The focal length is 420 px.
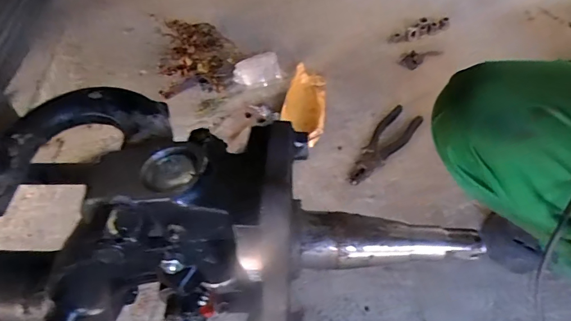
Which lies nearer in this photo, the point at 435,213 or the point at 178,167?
the point at 178,167

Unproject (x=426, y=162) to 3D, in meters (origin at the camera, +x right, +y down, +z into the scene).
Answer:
(0.246, 0.001, 0.725)

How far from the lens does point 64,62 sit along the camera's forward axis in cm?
89.6

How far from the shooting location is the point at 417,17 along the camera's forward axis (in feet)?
3.08

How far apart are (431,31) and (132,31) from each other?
0.68m

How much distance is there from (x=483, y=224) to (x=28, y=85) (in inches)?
35.84

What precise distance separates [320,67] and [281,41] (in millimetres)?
142

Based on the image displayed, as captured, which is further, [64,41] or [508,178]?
[64,41]

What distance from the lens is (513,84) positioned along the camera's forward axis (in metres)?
0.36

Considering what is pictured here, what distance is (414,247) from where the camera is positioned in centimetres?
28.4

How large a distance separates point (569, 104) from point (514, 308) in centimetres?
35.1

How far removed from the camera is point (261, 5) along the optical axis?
38.97 inches

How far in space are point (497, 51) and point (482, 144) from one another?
645 mm

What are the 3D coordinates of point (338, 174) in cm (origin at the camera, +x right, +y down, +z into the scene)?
(9.2, 2.3, 72.9)

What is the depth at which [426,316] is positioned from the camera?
0.59 meters

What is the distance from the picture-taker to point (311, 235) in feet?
0.91

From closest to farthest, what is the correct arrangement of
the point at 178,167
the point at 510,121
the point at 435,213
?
the point at 178,167, the point at 510,121, the point at 435,213

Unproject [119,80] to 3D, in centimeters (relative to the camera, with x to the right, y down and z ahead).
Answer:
(-35.8, -17.5, 88.6)

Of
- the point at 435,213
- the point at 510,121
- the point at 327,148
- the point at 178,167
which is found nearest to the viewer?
the point at 178,167

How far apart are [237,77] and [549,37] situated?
692mm

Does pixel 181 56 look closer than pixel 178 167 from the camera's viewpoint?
No

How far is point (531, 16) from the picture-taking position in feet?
3.12

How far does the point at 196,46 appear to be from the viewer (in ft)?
2.69
